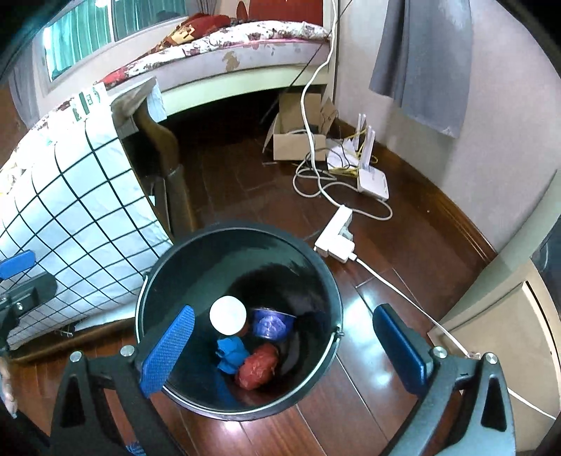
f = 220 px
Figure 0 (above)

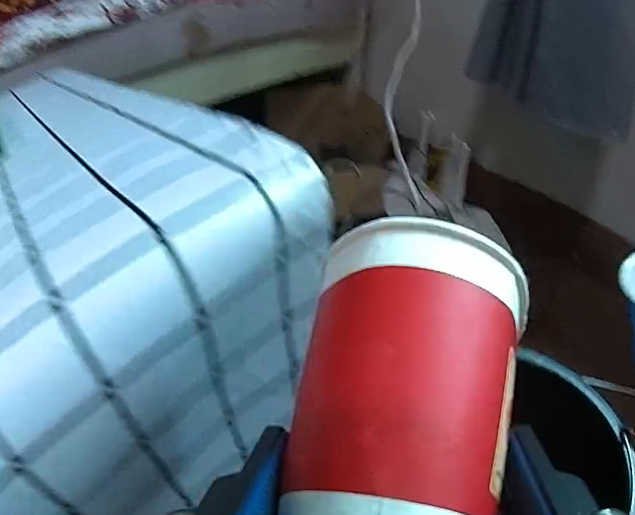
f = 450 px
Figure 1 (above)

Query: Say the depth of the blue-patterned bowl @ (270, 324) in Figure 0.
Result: Roughly 36.7 centimeters.
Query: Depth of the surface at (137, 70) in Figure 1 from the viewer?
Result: It's 65.0 centimeters away.
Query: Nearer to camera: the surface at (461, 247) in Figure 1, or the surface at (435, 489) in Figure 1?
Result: The surface at (435, 489) in Figure 1 is nearer.
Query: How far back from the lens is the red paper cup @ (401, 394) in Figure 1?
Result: I'd say 8.6 centimeters.
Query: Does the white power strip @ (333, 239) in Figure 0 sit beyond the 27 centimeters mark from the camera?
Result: Yes
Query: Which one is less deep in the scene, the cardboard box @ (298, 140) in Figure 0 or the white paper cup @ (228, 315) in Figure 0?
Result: The white paper cup is closer to the camera.
